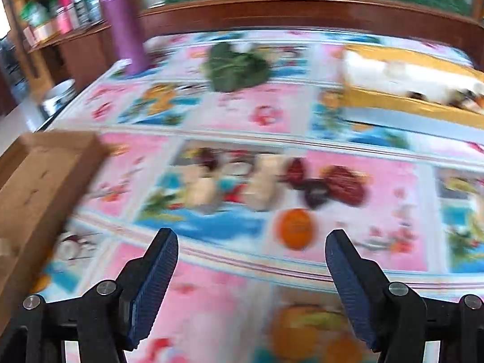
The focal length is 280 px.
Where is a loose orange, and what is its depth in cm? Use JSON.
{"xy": [296, 229], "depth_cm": 22.6}
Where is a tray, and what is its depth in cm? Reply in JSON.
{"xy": [66, 143], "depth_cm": 33.2}
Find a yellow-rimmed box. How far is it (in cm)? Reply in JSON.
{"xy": [429, 109], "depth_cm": 26.5}
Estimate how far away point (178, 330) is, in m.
0.170
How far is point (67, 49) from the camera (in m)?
1.372
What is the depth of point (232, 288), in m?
0.194
